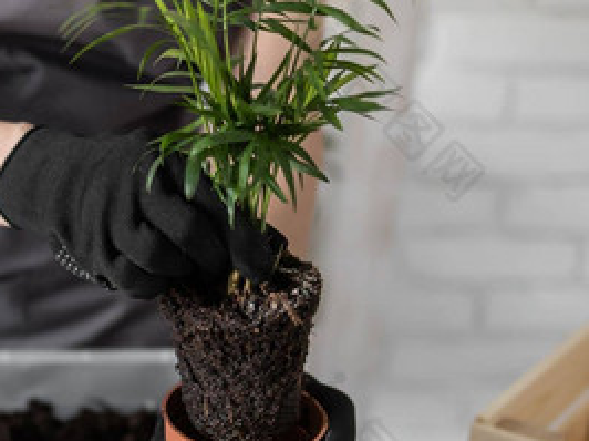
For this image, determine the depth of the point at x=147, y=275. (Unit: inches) Around 49.3 inches.
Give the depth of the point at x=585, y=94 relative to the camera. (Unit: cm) Somewhere near 208.4 centimetres.
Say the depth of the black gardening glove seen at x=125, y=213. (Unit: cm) The camera is 124.9 centimetres from the black gardening glove seen at x=125, y=213.
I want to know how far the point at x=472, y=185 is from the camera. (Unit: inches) About 83.4 inches.
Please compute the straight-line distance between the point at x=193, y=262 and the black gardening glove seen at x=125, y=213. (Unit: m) Estimated: 0.051 metres.
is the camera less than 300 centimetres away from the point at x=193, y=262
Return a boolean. True
